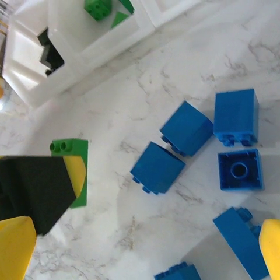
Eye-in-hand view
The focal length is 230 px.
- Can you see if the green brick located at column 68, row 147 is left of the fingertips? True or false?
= true
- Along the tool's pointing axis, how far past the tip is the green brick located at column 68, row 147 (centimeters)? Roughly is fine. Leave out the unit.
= 12
